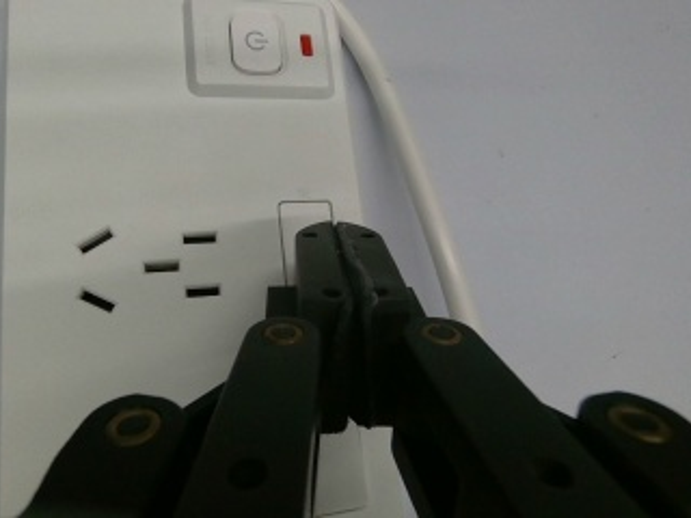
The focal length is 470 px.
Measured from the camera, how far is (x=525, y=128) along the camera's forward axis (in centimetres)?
17.6

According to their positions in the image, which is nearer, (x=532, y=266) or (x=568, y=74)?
(x=532, y=266)

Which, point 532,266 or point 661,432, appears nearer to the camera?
point 661,432

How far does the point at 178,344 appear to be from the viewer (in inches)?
4.05

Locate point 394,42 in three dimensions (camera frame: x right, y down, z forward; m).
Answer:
(0.017, -0.076, 0.167)

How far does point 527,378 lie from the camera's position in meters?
0.156

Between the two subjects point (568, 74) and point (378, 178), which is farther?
point (568, 74)

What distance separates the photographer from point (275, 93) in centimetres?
12.2

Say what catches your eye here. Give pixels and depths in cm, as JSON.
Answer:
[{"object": "strip", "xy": [113, 139], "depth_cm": 10.8}]

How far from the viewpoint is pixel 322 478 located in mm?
106

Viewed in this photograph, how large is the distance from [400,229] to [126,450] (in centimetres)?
11.3

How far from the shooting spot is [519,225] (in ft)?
0.548

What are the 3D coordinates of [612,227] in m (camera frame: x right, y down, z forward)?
(0.096, -0.011, 0.179)

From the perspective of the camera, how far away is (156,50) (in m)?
0.115

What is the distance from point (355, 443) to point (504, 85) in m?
0.138

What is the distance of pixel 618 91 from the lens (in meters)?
0.194

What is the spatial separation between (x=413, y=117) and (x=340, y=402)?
11.2 centimetres

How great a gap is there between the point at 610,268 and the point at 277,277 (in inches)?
4.98
